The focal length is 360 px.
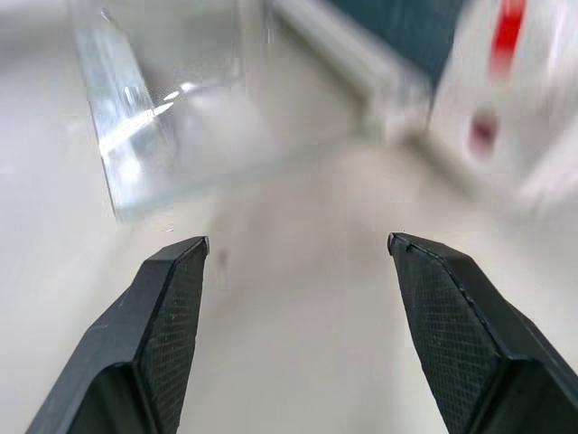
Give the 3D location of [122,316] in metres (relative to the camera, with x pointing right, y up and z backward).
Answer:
(-0.029, -0.018, -0.063)

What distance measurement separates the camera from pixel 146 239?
0.166m

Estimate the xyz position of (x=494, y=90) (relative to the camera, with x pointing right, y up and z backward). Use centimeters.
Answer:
(7.9, 4.7, -13.3)

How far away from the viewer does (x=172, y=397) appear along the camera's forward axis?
68mm

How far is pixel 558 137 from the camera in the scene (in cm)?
12.7

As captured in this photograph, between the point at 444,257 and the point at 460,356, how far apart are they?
0.020 meters

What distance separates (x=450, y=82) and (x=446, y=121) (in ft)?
0.061

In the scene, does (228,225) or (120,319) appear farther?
(228,225)

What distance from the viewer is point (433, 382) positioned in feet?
0.248

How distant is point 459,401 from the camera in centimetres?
6.6

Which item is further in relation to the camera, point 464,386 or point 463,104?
point 463,104

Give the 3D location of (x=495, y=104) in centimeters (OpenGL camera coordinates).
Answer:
(8.1, 4.3, -13.6)

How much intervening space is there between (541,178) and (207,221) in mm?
145

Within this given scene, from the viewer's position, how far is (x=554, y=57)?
0.109m

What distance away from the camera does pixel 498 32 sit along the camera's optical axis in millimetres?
120

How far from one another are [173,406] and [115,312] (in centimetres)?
2.2

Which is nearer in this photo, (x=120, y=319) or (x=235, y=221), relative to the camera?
(x=120, y=319)

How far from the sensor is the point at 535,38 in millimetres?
110

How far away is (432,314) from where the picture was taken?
0.077 meters

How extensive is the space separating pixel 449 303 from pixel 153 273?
6.0 centimetres

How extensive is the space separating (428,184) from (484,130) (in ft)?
0.136
